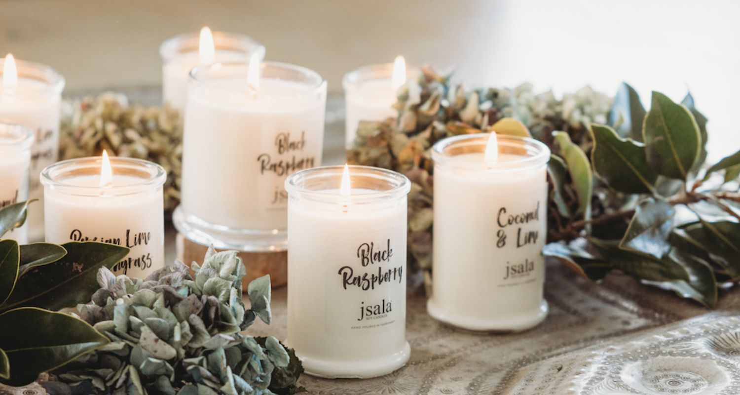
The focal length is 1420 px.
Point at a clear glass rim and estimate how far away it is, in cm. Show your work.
Position in the image: (354, 172)
Edge pixels: (285, 182), (409, 185)
Span in the image = √((409 − 285)² + (185 − 182)²) = 124 px
Actual span ≈ 7.4 cm
Depth = focal length × actual span ÷ span in the image = 1420 × 7.4 ÷ 124 = 84.7 cm
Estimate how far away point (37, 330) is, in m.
0.738
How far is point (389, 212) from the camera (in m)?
0.831
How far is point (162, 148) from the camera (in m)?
1.060
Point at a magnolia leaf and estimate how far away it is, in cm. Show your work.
Position in the image: (671, 138)
Edge pixels: (661, 93), (679, 178)
Span in the image = √((679 − 661)² + (178 − 93)²) = 87 px
Actual span ≈ 5.6 cm
Depth = focal length × actual span ÷ span in the image = 1420 × 5.6 ÷ 87 = 91.4 cm
